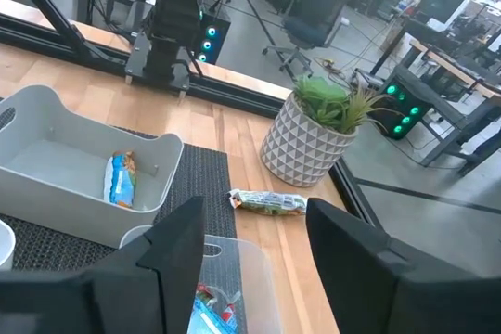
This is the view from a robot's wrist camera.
What's the biggest dimension of the potted plant?
A: 6.8cm
B: 4.2cm
C: 11.1cm
D: 17.9cm
Answer: D: 17.9cm
What's the minimum gripper opening that fits around the potted plant?
A: 12.4cm
B: 2.9cm
C: 6.0cm
D: 25.4cm
Answer: A: 12.4cm
the depth at the potted plant?
A: 46.4cm
B: 75.8cm
C: 28.4cm
Answer: A: 46.4cm
